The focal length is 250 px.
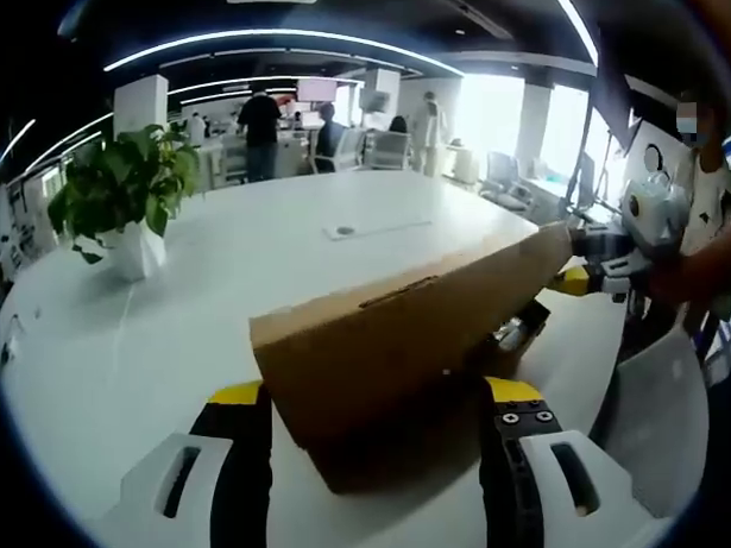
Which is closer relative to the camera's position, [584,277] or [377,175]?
[584,277]

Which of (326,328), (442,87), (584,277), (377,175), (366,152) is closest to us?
(326,328)

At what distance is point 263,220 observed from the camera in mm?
604

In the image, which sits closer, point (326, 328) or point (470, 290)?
point (326, 328)

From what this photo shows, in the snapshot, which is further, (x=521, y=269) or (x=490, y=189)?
(x=490, y=189)

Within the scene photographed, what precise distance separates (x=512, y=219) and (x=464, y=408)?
775 millimetres

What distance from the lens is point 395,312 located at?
105 mm

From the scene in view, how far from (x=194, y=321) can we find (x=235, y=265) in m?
0.151

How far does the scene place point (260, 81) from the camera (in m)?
4.292

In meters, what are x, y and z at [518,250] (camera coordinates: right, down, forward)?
(0.105, -0.016, 0.149)

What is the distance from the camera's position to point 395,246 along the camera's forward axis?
528 mm

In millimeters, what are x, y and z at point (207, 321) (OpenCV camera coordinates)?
(-232, 69, 311)

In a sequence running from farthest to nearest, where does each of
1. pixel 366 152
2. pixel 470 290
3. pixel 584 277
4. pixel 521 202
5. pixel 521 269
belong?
pixel 366 152 > pixel 521 202 > pixel 584 277 > pixel 521 269 > pixel 470 290

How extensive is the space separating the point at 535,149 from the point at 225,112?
6701 mm

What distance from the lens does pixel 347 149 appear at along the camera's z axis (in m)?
2.509

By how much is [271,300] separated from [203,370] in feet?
0.499

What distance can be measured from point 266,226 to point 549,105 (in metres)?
5.217

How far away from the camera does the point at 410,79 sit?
5.021 metres

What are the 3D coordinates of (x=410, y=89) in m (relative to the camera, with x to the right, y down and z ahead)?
(1.107, -4.757, 5.126)

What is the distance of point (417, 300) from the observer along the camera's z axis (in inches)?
4.31

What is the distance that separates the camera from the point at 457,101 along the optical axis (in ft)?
14.221

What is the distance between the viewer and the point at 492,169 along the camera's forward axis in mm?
2463

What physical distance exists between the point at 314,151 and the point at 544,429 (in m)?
3.014
